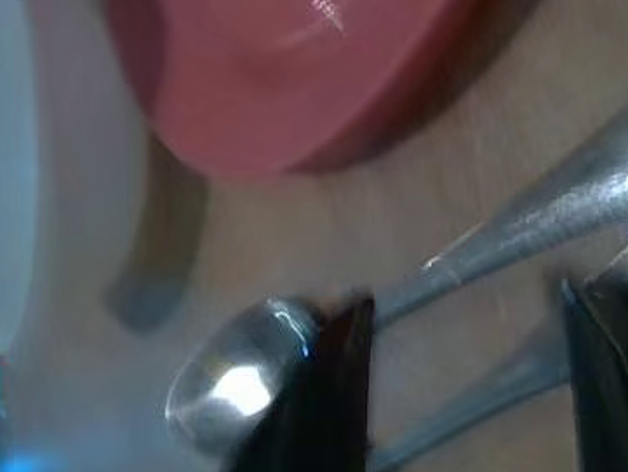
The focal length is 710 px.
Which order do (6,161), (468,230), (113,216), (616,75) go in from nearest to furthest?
(616,75) → (468,230) → (113,216) → (6,161)

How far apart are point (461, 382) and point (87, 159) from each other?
153 millimetres

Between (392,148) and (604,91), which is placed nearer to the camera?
(604,91)

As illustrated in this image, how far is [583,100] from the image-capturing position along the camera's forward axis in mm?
113

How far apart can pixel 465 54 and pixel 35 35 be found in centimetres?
15.1

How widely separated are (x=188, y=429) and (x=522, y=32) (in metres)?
0.148

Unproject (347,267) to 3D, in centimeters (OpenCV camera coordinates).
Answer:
(0.8, 0.7, 17.4)

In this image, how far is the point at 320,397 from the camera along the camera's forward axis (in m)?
0.085

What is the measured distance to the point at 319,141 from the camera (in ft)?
0.517

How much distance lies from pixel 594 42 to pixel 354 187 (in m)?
0.072

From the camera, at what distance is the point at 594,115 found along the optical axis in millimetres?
111

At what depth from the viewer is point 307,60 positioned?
0.171 meters

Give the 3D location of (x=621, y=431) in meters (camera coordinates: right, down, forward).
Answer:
(0.033, 0.021, 0.074)

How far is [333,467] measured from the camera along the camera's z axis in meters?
0.079

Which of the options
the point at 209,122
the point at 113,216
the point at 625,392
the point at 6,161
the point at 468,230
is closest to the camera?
the point at 625,392

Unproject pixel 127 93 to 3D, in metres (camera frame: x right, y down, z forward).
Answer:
(-0.062, -0.049, 0.254)

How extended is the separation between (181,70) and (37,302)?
10.5 centimetres

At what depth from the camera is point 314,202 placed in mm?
186

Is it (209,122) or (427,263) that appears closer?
(427,263)

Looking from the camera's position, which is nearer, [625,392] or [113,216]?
[625,392]

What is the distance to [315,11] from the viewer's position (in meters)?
0.172

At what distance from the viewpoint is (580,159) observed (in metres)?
0.115

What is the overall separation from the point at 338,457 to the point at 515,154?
6.9 cm
